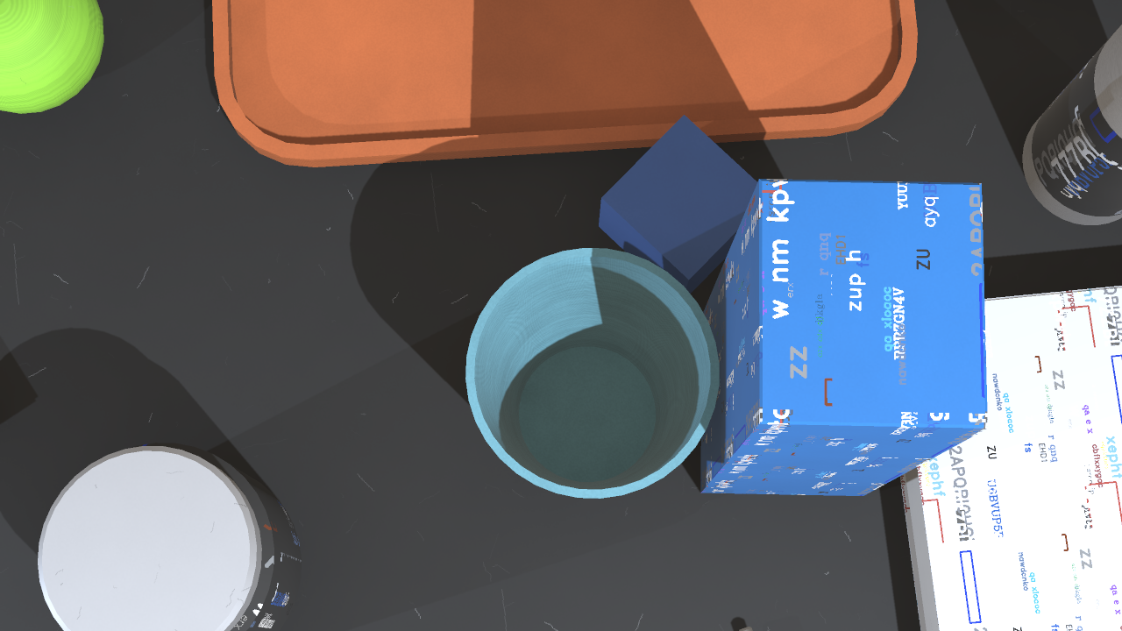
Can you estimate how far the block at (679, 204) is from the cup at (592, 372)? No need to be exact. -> Around 3in, point to point.
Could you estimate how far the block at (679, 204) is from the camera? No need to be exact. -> 27in, roughly.
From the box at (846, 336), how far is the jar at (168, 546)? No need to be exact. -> Around 10in.
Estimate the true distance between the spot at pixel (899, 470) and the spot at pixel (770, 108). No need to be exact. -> 7in or so.
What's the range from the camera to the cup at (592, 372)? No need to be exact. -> I'd estimate 28in.
